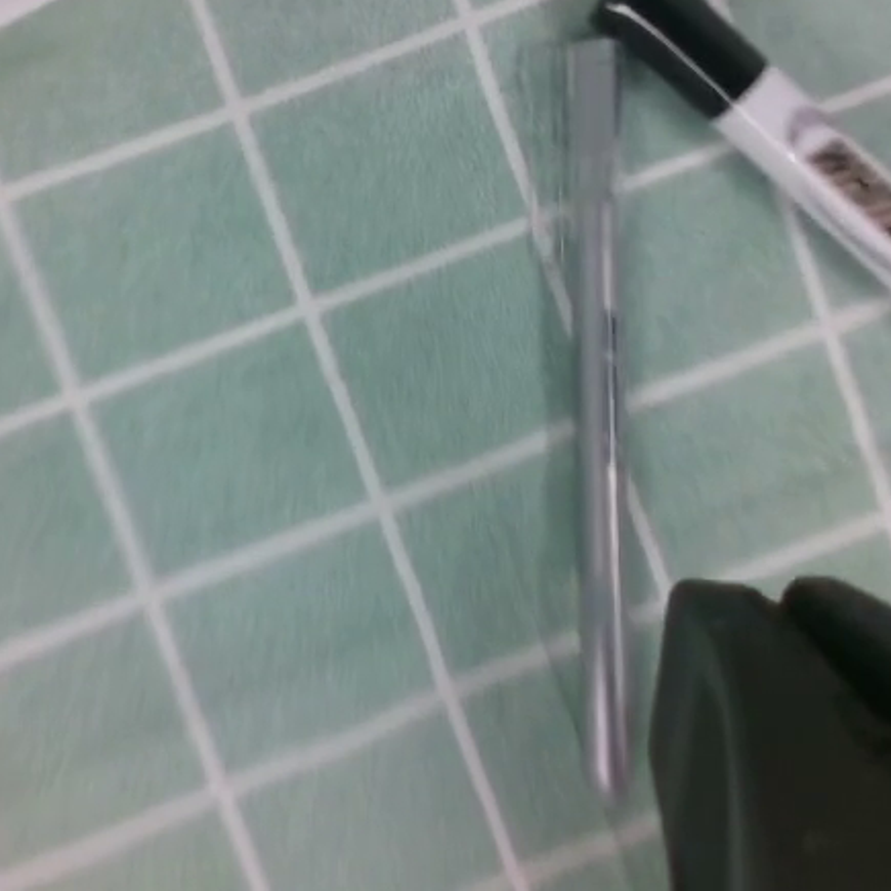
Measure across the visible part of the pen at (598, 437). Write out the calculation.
Physical span ≈ 14.2 cm
Opposite edges: (592, 41), (604, 797)
Span in pixels = sqrt((604 - 592)^2 + (797 - 41)^2) = 756 px
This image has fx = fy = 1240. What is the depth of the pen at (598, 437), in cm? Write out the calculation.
Depth = focal length * physical span / span in pixels = 1240 * 14.2 / 756 = 23.3 cm
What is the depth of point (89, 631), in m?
0.230
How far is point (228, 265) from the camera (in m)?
0.230
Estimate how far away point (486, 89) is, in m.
0.233
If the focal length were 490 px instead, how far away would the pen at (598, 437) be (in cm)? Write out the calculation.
Depth = focal length * physical span / span in pixels = 490 * 14.2 / 756 = 9.2 cm
